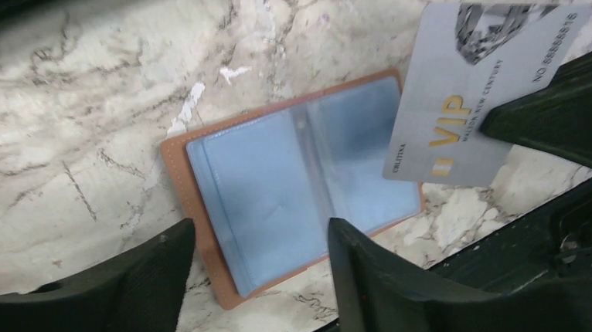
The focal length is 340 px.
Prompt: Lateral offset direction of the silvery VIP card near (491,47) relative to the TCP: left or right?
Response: Right

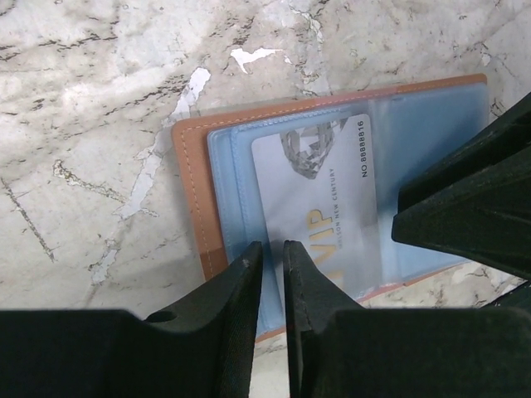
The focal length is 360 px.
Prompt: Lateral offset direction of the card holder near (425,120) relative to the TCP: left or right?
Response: Right

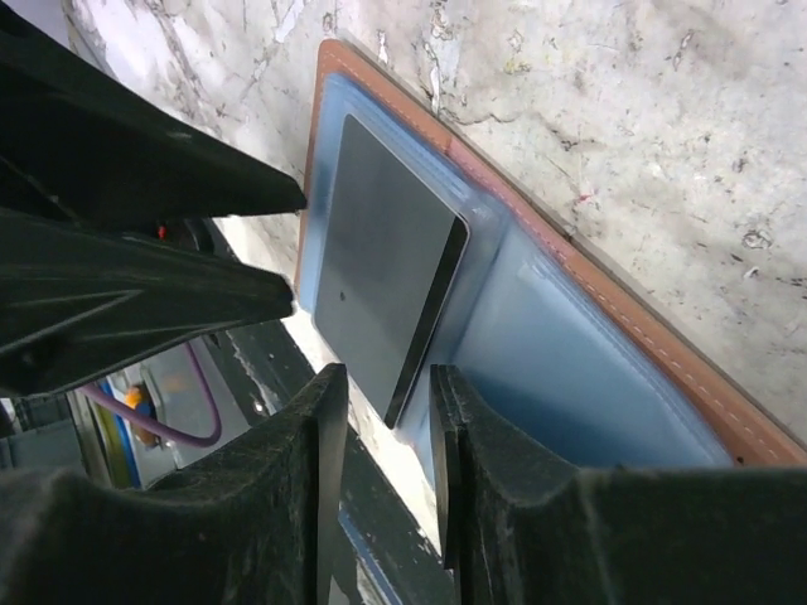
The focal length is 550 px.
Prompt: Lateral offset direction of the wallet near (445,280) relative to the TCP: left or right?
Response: Right

